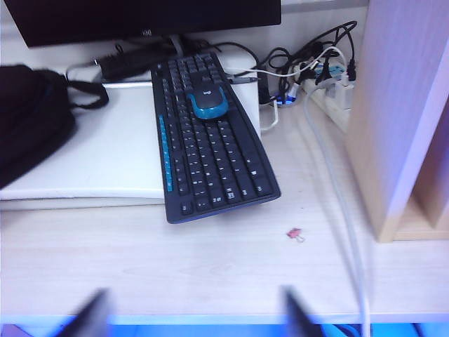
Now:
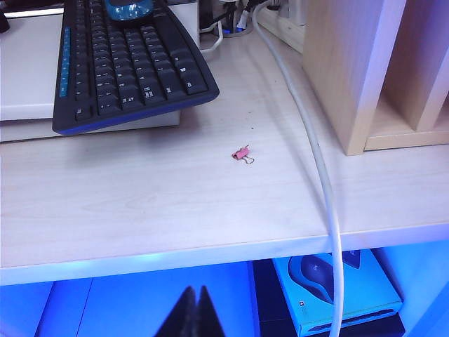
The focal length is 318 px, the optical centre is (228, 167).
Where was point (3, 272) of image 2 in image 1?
[130, 318]
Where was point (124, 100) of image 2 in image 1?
[214, 200]
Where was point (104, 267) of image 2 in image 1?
[198, 320]
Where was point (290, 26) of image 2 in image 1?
[336, 108]
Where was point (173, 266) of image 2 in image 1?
[245, 323]
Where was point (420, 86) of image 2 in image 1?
[439, 197]
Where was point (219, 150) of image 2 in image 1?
[277, 227]
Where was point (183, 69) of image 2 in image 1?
[254, 173]
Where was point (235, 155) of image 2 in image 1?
[289, 234]
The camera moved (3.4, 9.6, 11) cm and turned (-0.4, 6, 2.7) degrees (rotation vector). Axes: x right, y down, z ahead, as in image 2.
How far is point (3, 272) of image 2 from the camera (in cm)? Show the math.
Match in image 1: (130, 318)
Lens distortion: small
Corrected for the turn = (130, 318) rotated by (0.4, -6, -2.7) degrees = (100, 326)
Shift in x = 100 - 3 = 97 px
Pixels from centre = 100 - 228 = -128 px
Depth = (focal length · move right - pixels from centre · move ahead) / shift = (318 · 3.4 - (-128) · 11) / 97 = (1081.2 - (-1408)) / 97 = 2489.2 / 97 = 25.7 cm
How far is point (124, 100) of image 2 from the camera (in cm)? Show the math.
Match in image 1: (214, 200)
Lens distortion: small
Corrected for the turn = (214, 200) rotated by (0.4, -6, -2.7) degrees = (182, 199)
Shift in y = 199 - 100 = 99 px
Pixels from centre = 199 - 167 = 32 px
Depth = (focal length · move down - pixels from centre · move ahead) / shift = (318 · 9.6 - 32 · 11) / 99 = (3052.8 - 352) / 99 = 2700.8 / 99 = 27.3 cm
